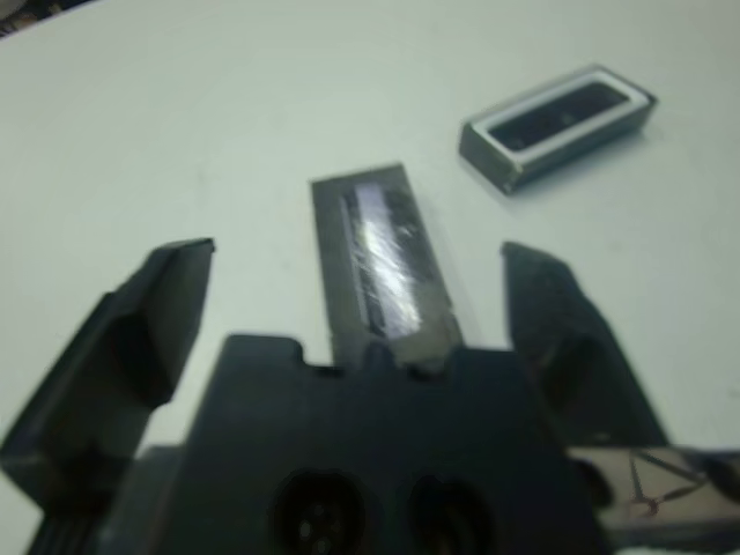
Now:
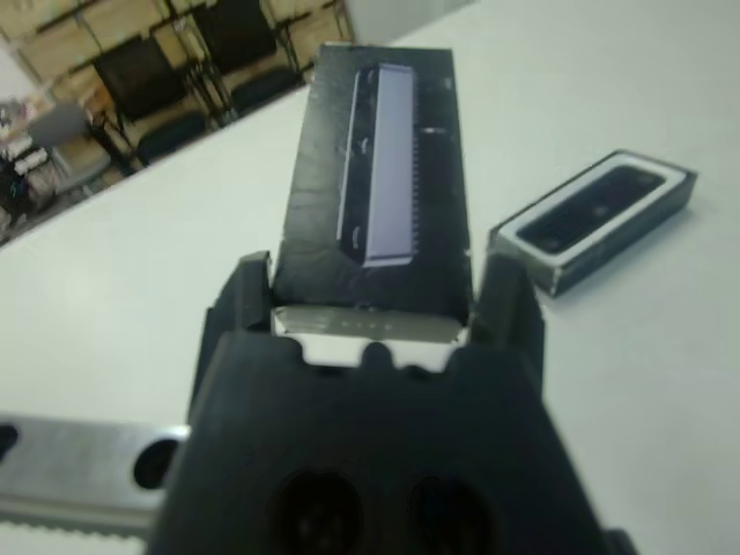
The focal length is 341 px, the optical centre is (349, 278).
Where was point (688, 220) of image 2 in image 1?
[639, 141]
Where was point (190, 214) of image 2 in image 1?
[130, 65]
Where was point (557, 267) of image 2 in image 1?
[519, 166]
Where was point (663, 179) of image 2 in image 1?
[628, 100]
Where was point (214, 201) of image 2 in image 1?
[160, 53]
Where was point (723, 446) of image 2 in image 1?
[617, 325]
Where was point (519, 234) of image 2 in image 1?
[490, 131]
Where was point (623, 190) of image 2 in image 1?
[591, 103]
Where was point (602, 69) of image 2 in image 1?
out of view
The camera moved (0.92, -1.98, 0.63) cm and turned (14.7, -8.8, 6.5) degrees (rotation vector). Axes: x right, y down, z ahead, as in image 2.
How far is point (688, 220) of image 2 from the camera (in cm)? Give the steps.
In image 1: (639, 141)
Lens distortion: small
Corrected for the turn = (639, 141) rotated by (-14.7, 8.8, -6.5) degrees = (697, 186)
Shift in y = 186 − 220 = -34 px
Pixels from centre = 186 − 278 = -92 px
Depth = (focal length × move down − pixels from centre × move ahead) / shift = (341 × (-1.98) − (-92) × 0.63) / (-34) = (-675.18 − (-57.96)) / (-34) = -617.22 / (-34) = 18.2 cm
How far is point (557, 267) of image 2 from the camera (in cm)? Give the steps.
In image 1: (519, 166)
Lens distortion: small
Corrected for the turn = (519, 166) rotated by (-14.7, 8.8, -6.5) degrees = (568, 230)
Shift in y = 230 − 267 = -37 px
Pixels from centre = 230 − 278 = -48 px
Depth = (focal length × move down − pixels from centre × move ahead) / shift = (341 × (-1.98) − (-48) × 0.63) / (-37) = (-675.18 − (-30.24)) / (-37) = -644.94 / (-37) = 17.4 cm
